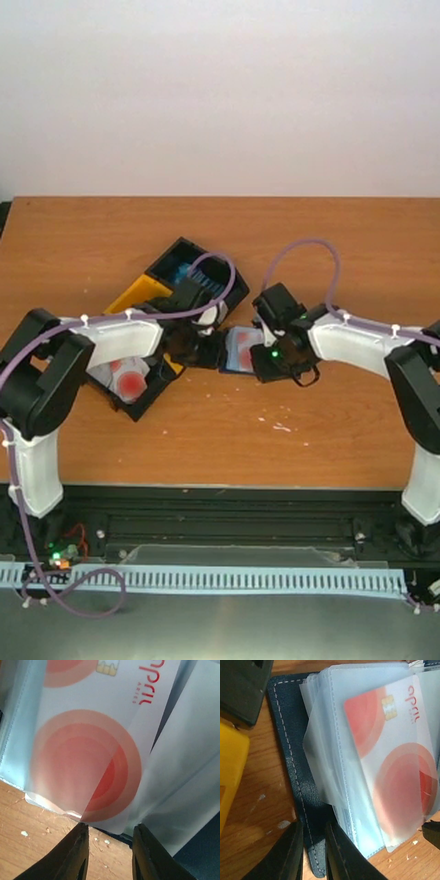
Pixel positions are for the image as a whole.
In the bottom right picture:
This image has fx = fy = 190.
Input: How far does the dark navy card holder near (288, 744) sit from the gripper fingertips (inches)? Digits only.
Output: 1.8
